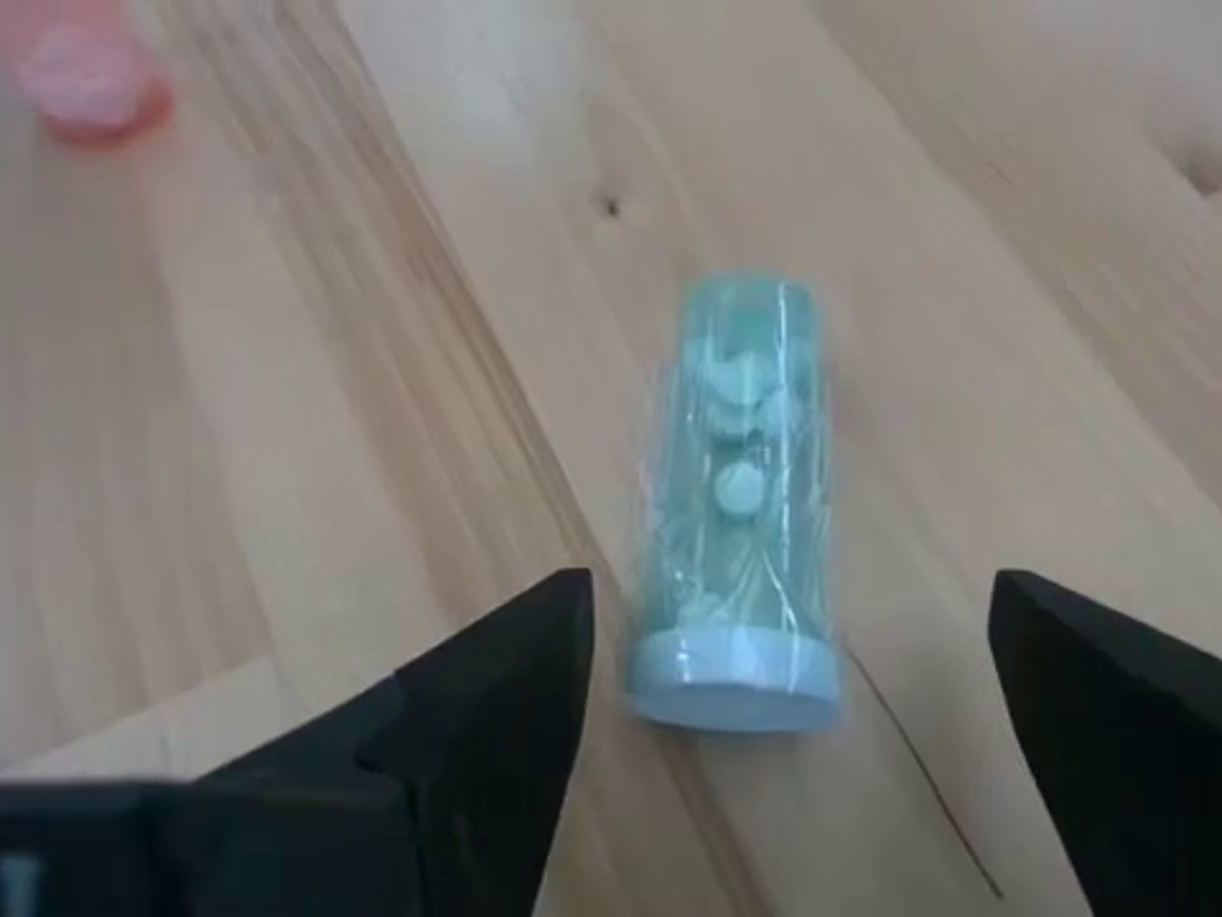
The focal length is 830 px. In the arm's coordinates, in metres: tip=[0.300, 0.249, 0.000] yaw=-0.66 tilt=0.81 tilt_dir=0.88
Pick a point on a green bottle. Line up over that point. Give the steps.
Green bottle: pixel (737, 492)
Where the gripper would land: (813, 595)
Offset right in the picture ~ -0.011 m
Offset up in the picture ~ 0.011 m
Picture right, in the arm's axes = (cos(yaw), sin(yaw)) = (cos(-0.66), sin(-0.66)) = (0.790, -0.613)
Picture up, in the arm's axes = (-sin(yaw), cos(yaw)) = (0.613, 0.790)
Move = offset right * picture right + offset up * picture up = -0.011 * (0.790, -0.613) + 0.011 * (0.613, 0.790) = (-0.002, 0.015) m
Target = tip + move = (0.300, 0.249) + (-0.002, 0.015) = (0.298, 0.264) m
Length of the move = sqrt((-0.002)**2 + 0.015**2) = 0.015 m
Lined up already (within 0.02 m)? 0.015 < 0.02, so yes
